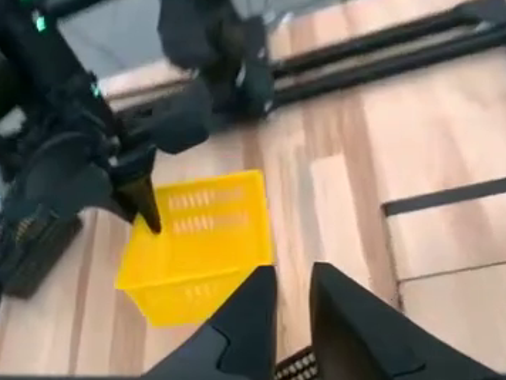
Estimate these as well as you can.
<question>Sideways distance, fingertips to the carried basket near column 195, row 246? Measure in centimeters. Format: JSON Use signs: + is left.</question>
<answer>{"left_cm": 6.5}</answer>
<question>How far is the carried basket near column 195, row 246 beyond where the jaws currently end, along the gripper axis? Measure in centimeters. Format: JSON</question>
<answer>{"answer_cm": 31.3}</answer>
